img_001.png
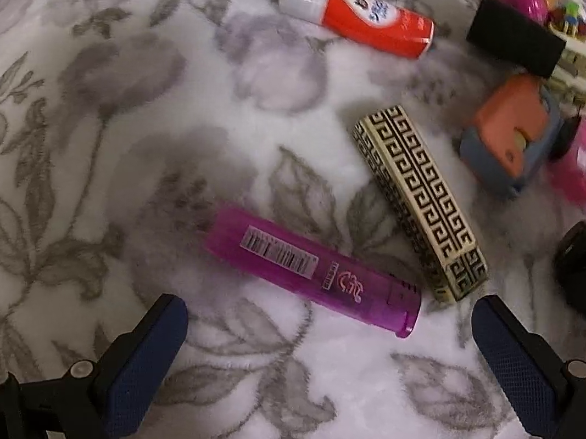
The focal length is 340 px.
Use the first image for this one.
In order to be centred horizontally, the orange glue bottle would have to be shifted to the left.
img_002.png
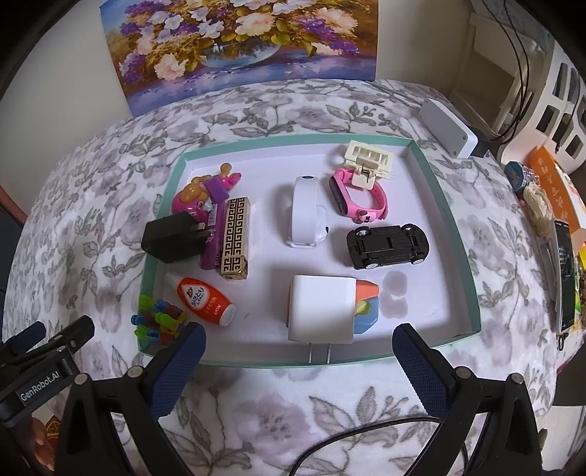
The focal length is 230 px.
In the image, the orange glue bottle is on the left.
